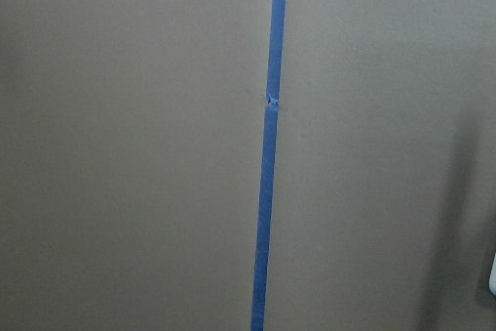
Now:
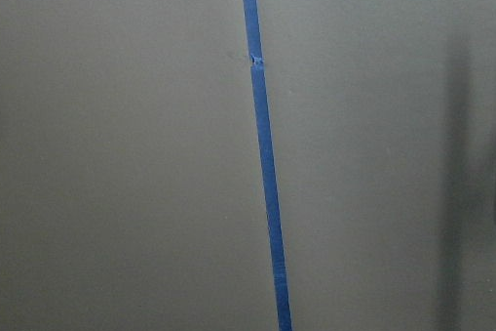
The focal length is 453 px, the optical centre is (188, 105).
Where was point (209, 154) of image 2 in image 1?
[210, 184]
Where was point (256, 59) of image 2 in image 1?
[272, 100]
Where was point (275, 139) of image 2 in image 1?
[276, 180]
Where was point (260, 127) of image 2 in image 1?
[264, 166]
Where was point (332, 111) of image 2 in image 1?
[337, 164]
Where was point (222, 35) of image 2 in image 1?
[243, 71]
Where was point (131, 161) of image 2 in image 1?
[132, 177]
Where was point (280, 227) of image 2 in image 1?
[266, 267]
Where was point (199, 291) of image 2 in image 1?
[176, 316]
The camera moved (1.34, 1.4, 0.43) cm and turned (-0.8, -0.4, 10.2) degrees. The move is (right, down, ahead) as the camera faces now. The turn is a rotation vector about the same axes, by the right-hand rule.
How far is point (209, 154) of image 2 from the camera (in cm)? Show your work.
In image 1: (210, 184)
Lens distortion: small
Corrected for the turn = (210, 184) rotated by (0.8, 0.4, -10.2) degrees = (226, 172)
Parallax in y = 172 - 154 = 18 px
Pixels from centre = 172 - 105 = 67 px
Depth = (focal length × move down - pixels from centre × move ahead) / parallax = (453 × 1.4 - 67 × 0.43) / 18 = (634.2 - 28.81) / 18 = 605.39 / 18 = 33.6 cm
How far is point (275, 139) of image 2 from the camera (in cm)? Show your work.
In image 1: (276, 180)
Lens distortion: small
Corrected for the turn = (276, 180) rotated by (0.8, 0.4, -10.2) degrees = (290, 157)
Parallax in y = 157 - 139 = 18 px
Pixels from centre = 157 - 105 = 52 px
Depth = (focal length × move down - pixels from centre × move ahead) / parallax = (453 × 1.4 - 52 × 0.43) / 18 = (634.2 - 22.36) / 18 = 611.84 / 18 = 34.0 cm
